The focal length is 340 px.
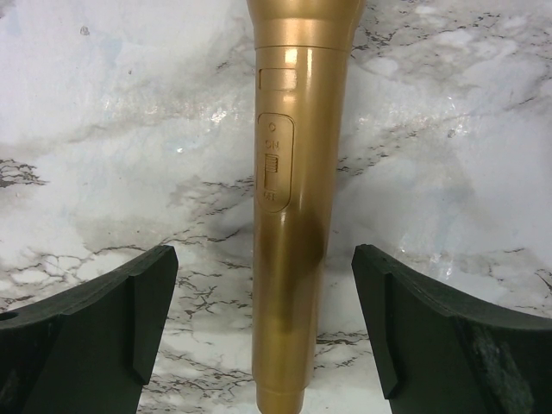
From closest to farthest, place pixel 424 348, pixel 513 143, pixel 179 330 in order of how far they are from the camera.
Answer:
pixel 424 348 < pixel 513 143 < pixel 179 330

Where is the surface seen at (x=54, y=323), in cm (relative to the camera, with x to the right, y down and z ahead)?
(-4.7, 2.4, 7.1)

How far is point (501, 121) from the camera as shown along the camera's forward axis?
14.5 centimetres

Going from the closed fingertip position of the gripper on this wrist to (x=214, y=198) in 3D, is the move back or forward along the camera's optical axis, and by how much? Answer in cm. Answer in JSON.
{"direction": "forward", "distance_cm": 2.2}

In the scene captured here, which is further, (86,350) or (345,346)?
(345,346)

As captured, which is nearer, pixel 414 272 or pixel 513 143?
pixel 414 272

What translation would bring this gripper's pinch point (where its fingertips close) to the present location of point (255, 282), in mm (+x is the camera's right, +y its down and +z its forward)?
(-4, 14, 5)

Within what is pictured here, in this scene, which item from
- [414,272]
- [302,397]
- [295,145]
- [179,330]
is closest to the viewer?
[414,272]

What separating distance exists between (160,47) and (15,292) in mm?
171

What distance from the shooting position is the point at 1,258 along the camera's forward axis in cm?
19.8

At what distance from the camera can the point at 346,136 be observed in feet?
0.509

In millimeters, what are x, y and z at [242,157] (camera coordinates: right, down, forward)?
(-17, -25, 164)

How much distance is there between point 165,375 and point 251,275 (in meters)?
0.089

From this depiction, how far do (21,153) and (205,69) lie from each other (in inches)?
4.40

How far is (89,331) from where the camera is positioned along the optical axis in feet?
0.272

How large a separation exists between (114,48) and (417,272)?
163 millimetres

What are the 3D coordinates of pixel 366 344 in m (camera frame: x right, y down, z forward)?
(0.047, 0.073, 0.181)

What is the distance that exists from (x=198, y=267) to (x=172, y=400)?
3.71 inches

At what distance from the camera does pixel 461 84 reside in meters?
0.143

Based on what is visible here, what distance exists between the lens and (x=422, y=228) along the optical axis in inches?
6.34

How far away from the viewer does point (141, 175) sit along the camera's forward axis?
17.3 cm

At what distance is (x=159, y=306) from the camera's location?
129 mm

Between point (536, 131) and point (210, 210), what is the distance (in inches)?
6.01

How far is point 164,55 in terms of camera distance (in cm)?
15.7

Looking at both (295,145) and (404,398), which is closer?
(404,398)

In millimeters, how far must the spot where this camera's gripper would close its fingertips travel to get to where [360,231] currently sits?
50

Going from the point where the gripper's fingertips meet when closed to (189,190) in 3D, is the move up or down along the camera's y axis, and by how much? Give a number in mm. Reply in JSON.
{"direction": "up", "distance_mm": 29}
